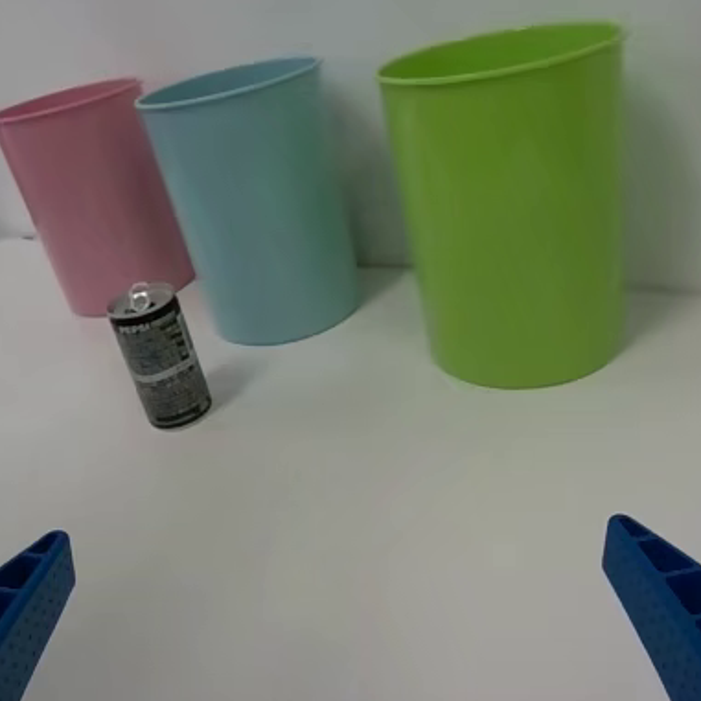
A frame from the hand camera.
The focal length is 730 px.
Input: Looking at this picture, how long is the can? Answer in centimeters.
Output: 11
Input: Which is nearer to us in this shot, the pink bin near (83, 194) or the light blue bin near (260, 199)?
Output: light blue bin
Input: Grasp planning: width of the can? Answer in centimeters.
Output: 5
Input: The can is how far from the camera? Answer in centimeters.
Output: 54
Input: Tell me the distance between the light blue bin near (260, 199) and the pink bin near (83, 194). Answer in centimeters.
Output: 24
